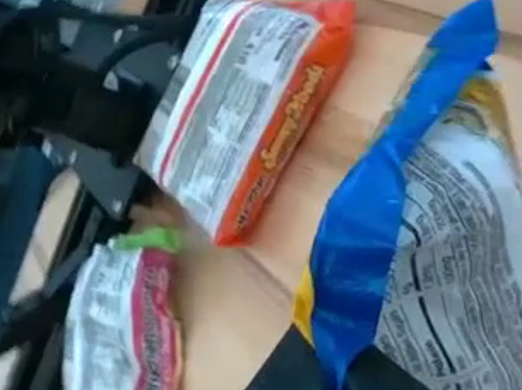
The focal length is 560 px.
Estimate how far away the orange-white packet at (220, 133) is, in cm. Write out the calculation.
Actual span ≈ 12.2 cm
Opposite edges: (182, 204), (291, 4)
Span in pixels = √((291 - 182)² + (204 - 4)²) = 228 px
Distance = focal length · actual span / span in pixels = 560 · 12.2 / 228 = 30.0 cm
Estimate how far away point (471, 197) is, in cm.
10.7
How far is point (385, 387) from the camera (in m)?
0.076
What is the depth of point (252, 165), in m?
0.288
